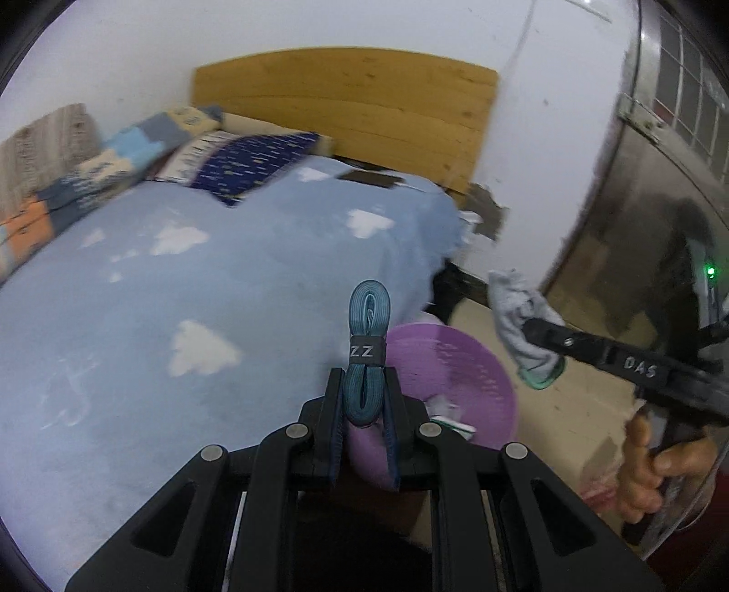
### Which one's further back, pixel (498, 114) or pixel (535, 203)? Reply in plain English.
Farther: pixel (535, 203)

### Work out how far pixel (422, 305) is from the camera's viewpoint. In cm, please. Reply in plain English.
Around 54.1 centimeters.

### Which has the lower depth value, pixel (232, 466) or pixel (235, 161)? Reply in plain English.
The nearer one is pixel (232, 466).

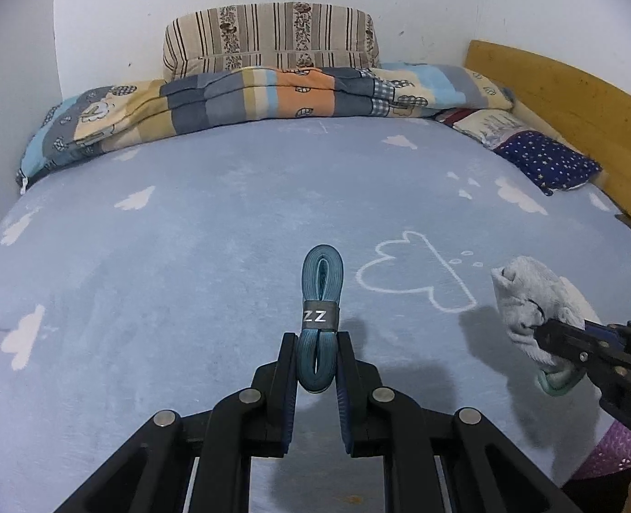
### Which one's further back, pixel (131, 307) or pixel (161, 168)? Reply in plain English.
Farther: pixel (161, 168)

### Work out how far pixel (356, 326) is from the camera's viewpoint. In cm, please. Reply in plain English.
Around 23.7 centimeters.

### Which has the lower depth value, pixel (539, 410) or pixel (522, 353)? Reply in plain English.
The nearer one is pixel (539, 410).

